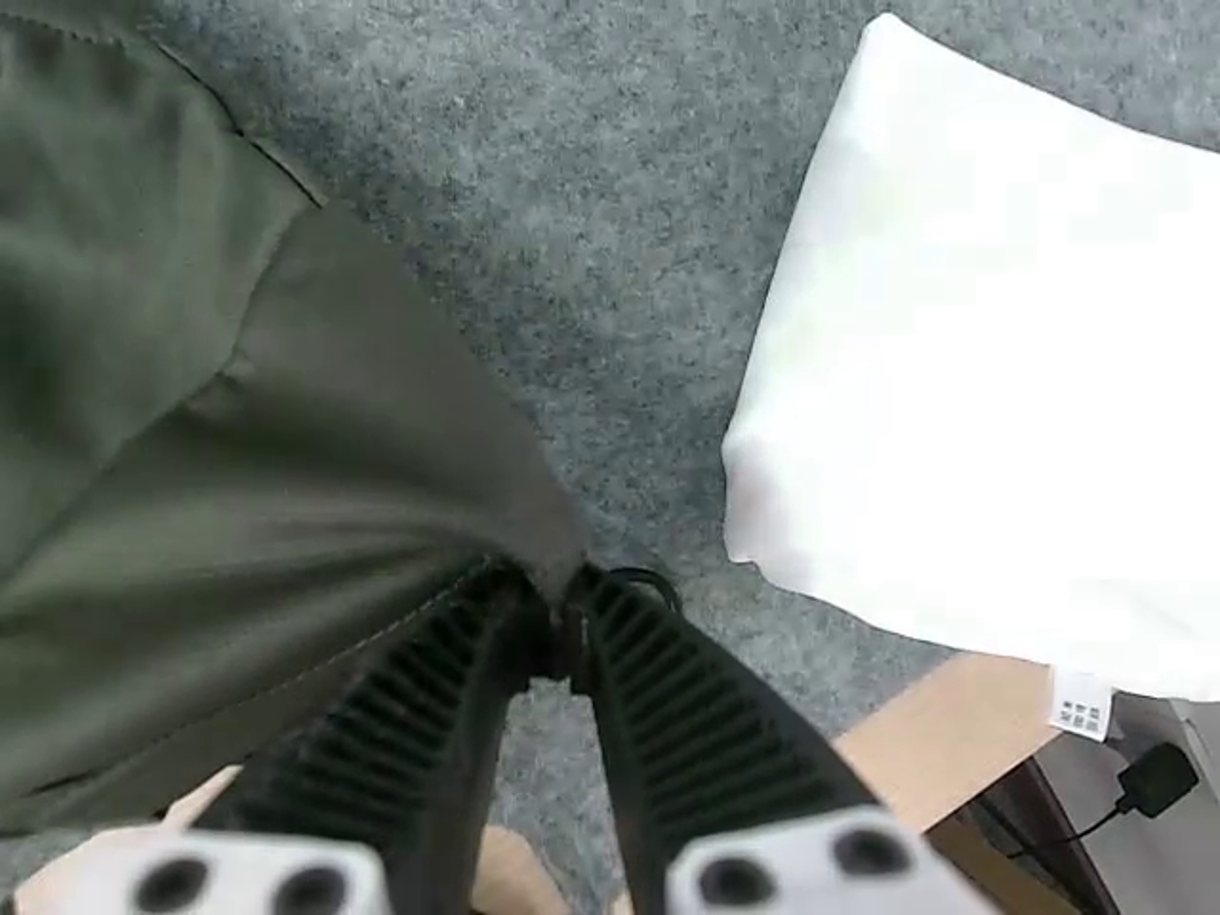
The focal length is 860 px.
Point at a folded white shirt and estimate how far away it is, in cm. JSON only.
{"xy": [992, 344], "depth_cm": 23.1}
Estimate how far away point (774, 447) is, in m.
0.228
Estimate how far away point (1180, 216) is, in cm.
23.5
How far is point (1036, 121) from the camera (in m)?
0.229
